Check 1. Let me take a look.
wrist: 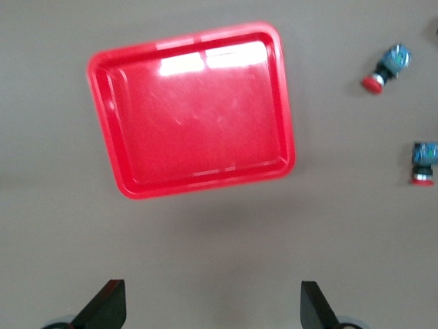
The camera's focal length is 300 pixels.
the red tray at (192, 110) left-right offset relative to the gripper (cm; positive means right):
-6.4
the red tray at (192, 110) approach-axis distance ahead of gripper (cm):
39.0
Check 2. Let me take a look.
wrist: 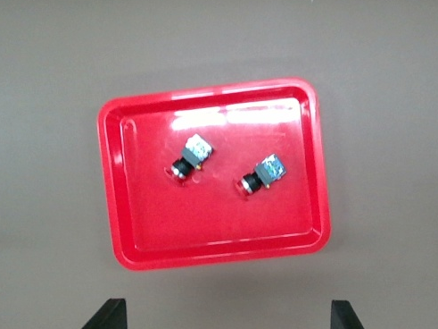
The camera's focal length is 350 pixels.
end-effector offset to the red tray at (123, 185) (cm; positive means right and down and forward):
(-19.2, -1.5, 38.1)
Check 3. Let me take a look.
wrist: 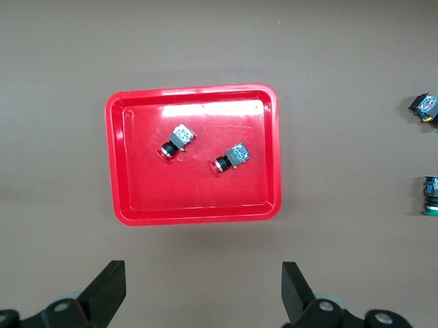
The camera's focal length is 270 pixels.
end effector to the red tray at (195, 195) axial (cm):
38.2
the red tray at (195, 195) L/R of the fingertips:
left
